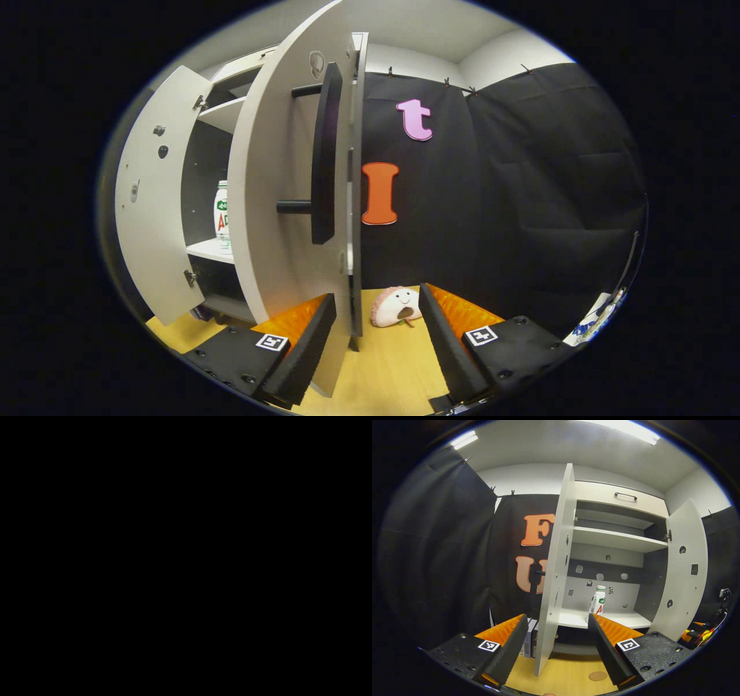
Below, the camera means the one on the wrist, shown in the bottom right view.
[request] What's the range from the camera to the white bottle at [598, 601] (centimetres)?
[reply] 43.4cm
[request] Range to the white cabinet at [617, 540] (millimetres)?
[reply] 506mm
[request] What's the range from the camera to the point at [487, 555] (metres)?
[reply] 0.811m
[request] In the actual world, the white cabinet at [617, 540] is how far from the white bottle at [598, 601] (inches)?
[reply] 12.5in
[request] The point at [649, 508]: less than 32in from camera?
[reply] yes
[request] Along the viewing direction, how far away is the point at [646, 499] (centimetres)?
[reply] 43.0cm
